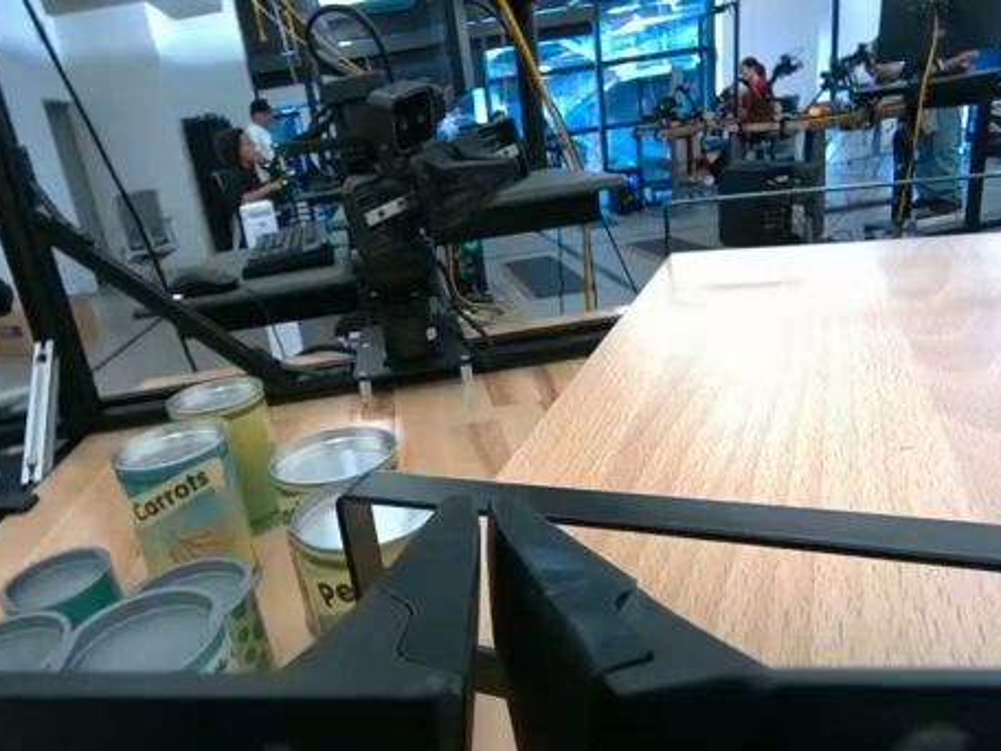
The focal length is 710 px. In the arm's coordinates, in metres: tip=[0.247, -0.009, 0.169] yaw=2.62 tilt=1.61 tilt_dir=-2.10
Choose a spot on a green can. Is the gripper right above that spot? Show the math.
Green can: pixel (341, 453)
Where the gripper would land: below the image
Offset right in the image: about -0.066 m
Offset up in the image: about 0.252 m
Image right, in the arm's axes = (cos(yaw), sin(yaw)) = (cos(2.62), sin(2.62)) = (-0.867, 0.498)
Image up, in the arm's axes = (-sin(yaw), cos(yaw)) = (-0.498, -0.867)
Move = offset right * image right + offset up * image up = -0.066 * (-0.867, 0.498) + 0.252 * (-0.498, -0.867) = (-0.068, -0.251) m
Goal = tip + move = (0.247, -0.009) + (-0.068, -0.251) = (0.179, -0.260) m
Length of the move = sqrt((-0.068)^2 + (-0.251)^2) = 0.260 m
Lined up (within 0.02 m)? 0.260 >= 0.02, so no
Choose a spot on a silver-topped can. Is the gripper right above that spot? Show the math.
Silver-topped can: pixel (317, 536)
Where the gripper would land: below the image
Offset right in the image: about -0.069 m
Offset up in the image: about 0.172 m
Image right, in the arm's axes = (cos(yaw), sin(yaw)) = (cos(2.62), sin(2.62)) = (-0.867, 0.498)
Image up, in the arm's axes = (-sin(yaw), cos(yaw)) = (-0.498, -0.867)
Move = offset right * image right + offset up * image up = -0.069 * (-0.867, 0.498) + 0.172 * (-0.498, -0.867) = (-0.026, -0.183) m
Goal = tip + move = (0.247, -0.009) + (-0.026, -0.183) = (0.221, -0.192) m
Length of the move = sqrt((-0.026)^2 + (-0.183)^2) = 0.185 m
Lined up (within 0.02 m)? 0.185 >= 0.02, so no
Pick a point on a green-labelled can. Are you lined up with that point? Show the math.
Green-labelled can: pixel (66, 585)
Where the gripper would land: below the image
Offset right in the image: about -0.251 m
Offset up in the image: about 0.276 m
Image right, in the arm's axes = (cos(yaw), sin(yaw)) = (cos(2.62), sin(2.62)) = (-0.867, 0.498)
Image up, in the arm's axes = (-sin(yaw), cos(yaw)) = (-0.498, -0.867)
Move = offset right * image right + offset up * image up = -0.251 * (-0.867, 0.498) + 0.276 * (-0.498, -0.867) = (0.080, -0.364) m
Goal = tip + move = (0.247, -0.009) + (0.080, -0.364) = (0.327, -0.373) m
Length of the move = sqrt(0.080^2 + (-0.364)^2) = 0.373 m
Lined up (within 0.02 m)? 0.373 >= 0.02, so no
